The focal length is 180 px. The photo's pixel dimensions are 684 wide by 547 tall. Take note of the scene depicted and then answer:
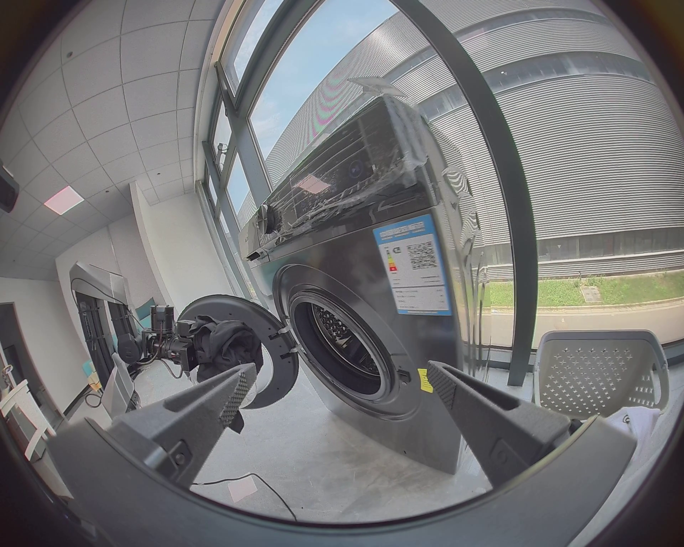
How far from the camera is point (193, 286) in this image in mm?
3421

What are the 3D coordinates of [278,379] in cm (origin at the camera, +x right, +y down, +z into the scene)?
(-21.4, 36.7, 56.1)

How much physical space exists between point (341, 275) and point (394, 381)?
0.226 meters

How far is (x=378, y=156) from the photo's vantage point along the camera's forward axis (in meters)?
0.155

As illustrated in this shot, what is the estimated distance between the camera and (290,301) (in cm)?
47.5

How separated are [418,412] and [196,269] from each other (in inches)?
183.96

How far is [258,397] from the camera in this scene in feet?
1.813

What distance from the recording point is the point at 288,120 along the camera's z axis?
3.344 ft

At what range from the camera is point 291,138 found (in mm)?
1065

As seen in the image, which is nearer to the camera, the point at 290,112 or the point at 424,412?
the point at 424,412

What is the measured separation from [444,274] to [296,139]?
1.296 m

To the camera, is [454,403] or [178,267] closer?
[454,403]

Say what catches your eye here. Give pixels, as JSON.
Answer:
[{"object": "white cloth", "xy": [630, 425]}]

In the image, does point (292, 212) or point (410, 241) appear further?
point (292, 212)

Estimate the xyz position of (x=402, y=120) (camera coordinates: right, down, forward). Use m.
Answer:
(0.058, -0.144, 0.137)

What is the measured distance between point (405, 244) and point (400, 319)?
4.07 inches

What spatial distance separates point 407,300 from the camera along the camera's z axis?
0.692 ft

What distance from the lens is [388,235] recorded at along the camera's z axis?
0.194 m
